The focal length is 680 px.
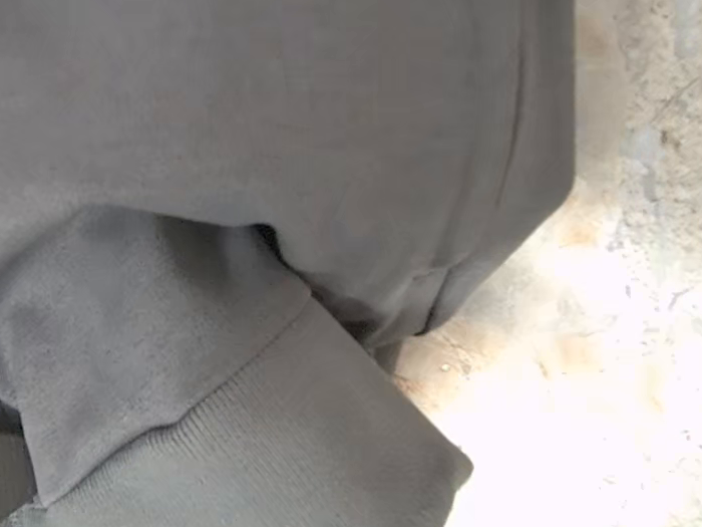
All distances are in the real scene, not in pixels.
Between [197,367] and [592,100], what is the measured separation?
0.12 meters

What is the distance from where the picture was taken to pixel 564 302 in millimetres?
201

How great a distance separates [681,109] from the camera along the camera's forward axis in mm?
192

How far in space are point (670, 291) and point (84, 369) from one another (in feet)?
0.49

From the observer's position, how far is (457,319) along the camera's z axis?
8.05 inches

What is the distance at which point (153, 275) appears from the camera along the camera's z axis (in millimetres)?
131

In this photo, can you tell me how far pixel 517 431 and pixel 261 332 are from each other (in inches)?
3.88

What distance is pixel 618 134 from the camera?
0.19 meters

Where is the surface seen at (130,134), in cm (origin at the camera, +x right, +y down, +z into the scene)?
(-4.4, -2.4, 12.7)

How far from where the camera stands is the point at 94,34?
12.5 cm

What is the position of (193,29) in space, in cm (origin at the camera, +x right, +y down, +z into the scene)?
(-3.1, -4.2, 12.7)

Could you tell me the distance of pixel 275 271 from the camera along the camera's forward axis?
0.14 m

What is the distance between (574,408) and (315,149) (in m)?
0.11

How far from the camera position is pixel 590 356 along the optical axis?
0.663 feet

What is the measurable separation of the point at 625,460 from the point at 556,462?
0.055 feet

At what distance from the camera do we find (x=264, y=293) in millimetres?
141

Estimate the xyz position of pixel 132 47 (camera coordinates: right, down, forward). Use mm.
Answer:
(-43, -39, 126)
